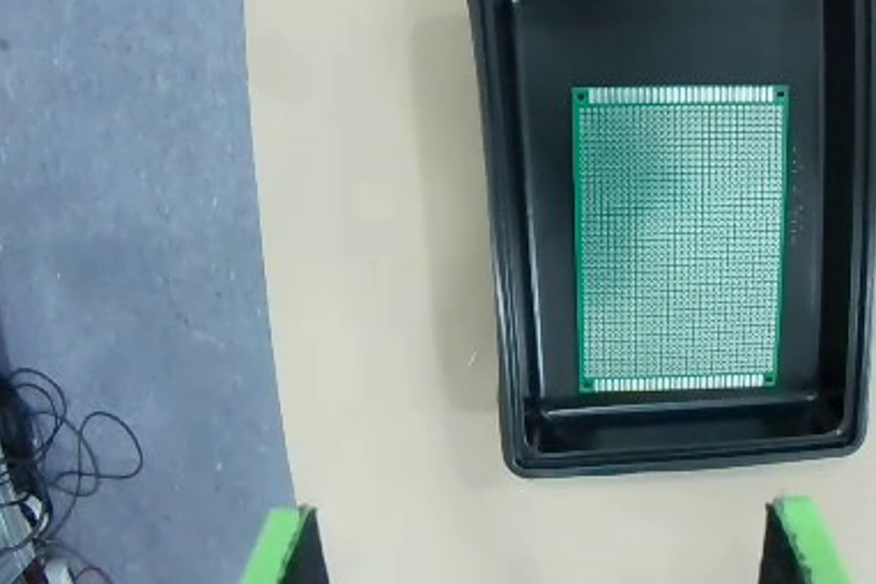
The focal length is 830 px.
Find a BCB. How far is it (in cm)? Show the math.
Position in the image: (681, 237)
Endpoints: (681, 86), (681, 389)
Size in the image = 389 - 86 = 303 px
True size ≈ 11.9 cm
Depth = focal length · true size / size in the image = 830 · 11.9 / 303 = 32.6 cm
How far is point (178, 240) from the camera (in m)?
1.23
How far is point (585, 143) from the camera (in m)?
0.30
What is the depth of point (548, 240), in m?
0.31
